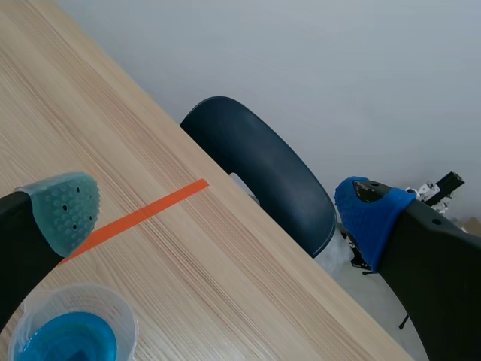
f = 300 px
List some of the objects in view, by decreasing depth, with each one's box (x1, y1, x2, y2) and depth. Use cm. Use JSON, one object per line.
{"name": "clear plastic bag", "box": [316, 229, 354, 277], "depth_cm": 192.2}
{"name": "dark blue chair", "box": [180, 97, 336, 257], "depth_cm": 68.3}
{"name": "orange tape strip", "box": [60, 179, 208, 264], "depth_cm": 39.3}
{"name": "clear plastic measuring cup", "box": [8, 284, 138, 361], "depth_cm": 28.4}
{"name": "dark blue chair", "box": [334, 177, 481, 361], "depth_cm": 7.5}

